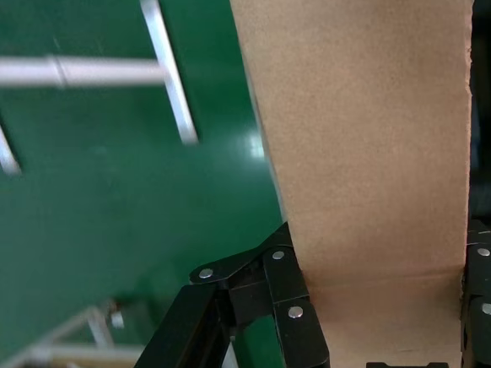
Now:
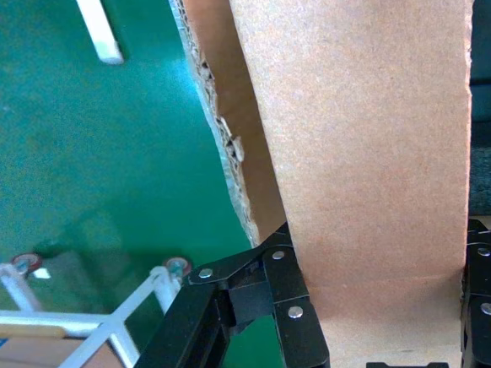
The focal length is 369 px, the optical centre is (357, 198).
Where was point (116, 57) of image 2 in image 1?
[193, 139]
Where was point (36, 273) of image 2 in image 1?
[114, 318]
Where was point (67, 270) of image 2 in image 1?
[137, 317]
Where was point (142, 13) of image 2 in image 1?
[213, 106]
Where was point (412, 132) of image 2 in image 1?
moved
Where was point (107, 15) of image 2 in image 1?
[188, 109]
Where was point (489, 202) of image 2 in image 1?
hidden
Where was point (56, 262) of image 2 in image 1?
[129, 310]
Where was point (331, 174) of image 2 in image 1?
moved
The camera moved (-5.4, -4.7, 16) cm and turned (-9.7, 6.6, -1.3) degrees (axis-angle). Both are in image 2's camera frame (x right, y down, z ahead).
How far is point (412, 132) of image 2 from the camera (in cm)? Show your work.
Match in image 1: it moved, so can't triangulate
Depth ≈ 9.8 cm
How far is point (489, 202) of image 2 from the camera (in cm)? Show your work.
Match in image 1: hidden, so can't triangulate
Depth ≈ 38.4 cm
